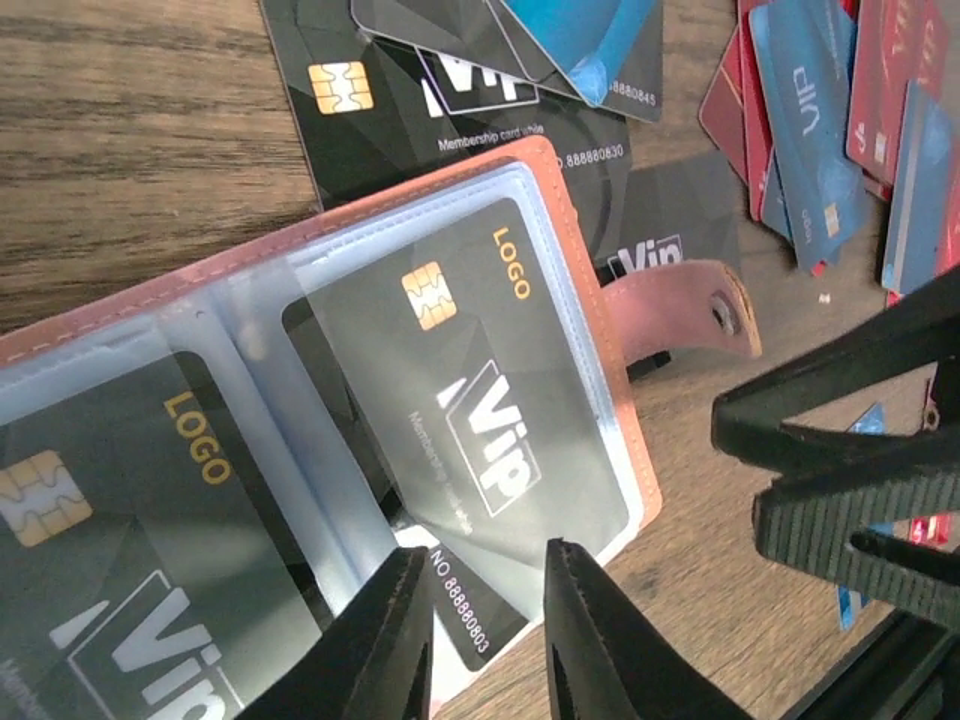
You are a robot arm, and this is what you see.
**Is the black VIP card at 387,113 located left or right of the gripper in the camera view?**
Left.

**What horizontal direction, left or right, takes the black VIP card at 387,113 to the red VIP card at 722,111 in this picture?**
Right.

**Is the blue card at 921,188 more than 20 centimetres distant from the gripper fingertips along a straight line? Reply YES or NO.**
YES.

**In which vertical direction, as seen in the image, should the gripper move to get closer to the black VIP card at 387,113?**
Up.

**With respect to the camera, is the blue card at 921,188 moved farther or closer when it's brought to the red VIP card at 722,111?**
Closer.

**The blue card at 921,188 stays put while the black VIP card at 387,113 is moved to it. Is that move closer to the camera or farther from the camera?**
Farther.

